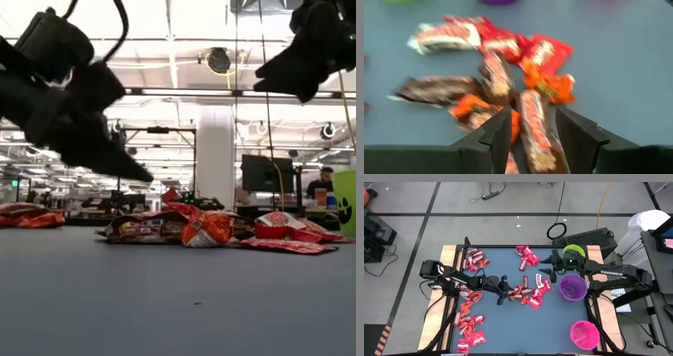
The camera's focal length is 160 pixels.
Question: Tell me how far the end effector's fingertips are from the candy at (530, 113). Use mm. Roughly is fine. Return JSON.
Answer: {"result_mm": 38}

